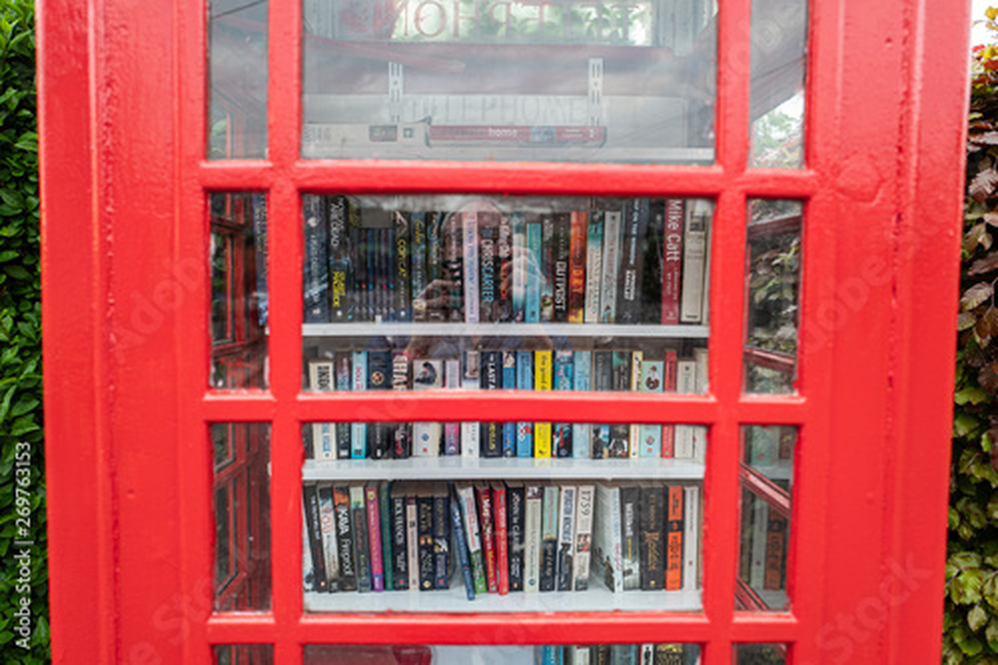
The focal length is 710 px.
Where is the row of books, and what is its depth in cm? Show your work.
Location: (507, 264)
Edge pixels: (304, 264), (703, 264)
Size in the image = 703 - 304 = 399 px
Physical size ≈ 74.8 cm
Distance from the camera = focal length · physical size / size in the image = 710 · 74.8 / 399 = 133.1 cm
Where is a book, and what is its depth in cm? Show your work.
Location: (316, 262)
Edge pixels: (316, 196), (316, 322)
Size in the image = 322 - 196 = 126 px
Physical size ≈ 21.7 cm
Distance from the camera = focal length · physical size / size in the image = 710 · 21.7 / 126 = 122.3 cm
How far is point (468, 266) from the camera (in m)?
1.35
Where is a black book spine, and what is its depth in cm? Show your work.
Location: (338, 258)
Edge pixels: (338, 196), (338, 322)
Size in the image = 322 - 196 = 126 px
Physical size ≈ 22.5 cm
Distance from the camera = focal length · physical size / size in the image = 710 · 22.5 / 126 = 126.8 cm
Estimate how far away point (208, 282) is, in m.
1.06
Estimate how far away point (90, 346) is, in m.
1.04
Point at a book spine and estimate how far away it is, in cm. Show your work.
Location: (671, 260)
Edge pixels: (669, 324), (675, 198)
Size in the image = √((675 - 669)² + (324 - 198)²) = 126 px
Physical size ≈ 22.9 cm
Distance from the camera = focal length · physical size / size in the image = 710 · 22.9 / 126 = 129.0 cm
